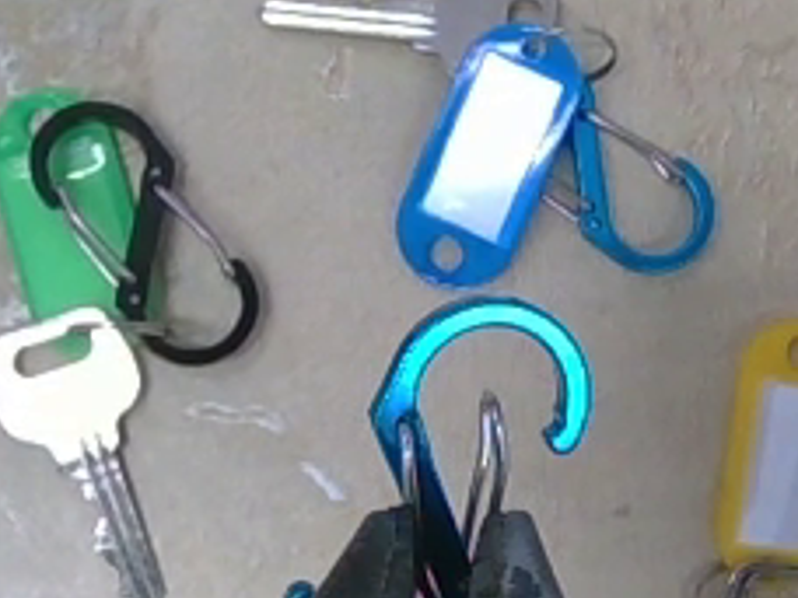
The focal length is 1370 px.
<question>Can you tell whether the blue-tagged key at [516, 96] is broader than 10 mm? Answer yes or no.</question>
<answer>Yes</answer>
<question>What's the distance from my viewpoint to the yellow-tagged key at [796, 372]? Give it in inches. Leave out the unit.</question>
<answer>9.7</answer>
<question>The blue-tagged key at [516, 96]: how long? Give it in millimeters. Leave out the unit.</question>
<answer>48</answer>
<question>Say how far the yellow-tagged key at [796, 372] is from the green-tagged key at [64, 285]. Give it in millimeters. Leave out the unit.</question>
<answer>130</answer>
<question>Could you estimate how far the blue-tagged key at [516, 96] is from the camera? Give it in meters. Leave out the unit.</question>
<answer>0.237</answer>
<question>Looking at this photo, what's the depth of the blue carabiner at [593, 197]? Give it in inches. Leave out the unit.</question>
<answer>9.6</answer>
